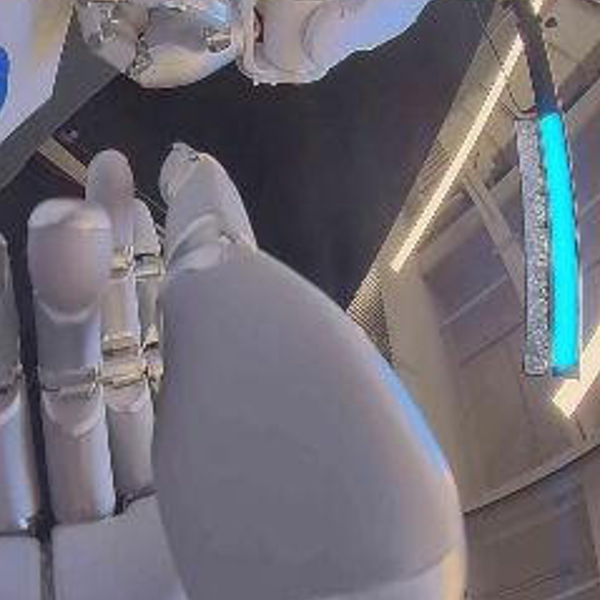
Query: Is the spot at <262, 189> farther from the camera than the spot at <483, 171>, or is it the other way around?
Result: the spot at <483, 171>
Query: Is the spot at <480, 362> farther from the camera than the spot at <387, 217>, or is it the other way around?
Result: the spot at <480, 362>
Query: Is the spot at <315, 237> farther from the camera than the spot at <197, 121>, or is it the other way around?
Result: the spot at <315, 237>
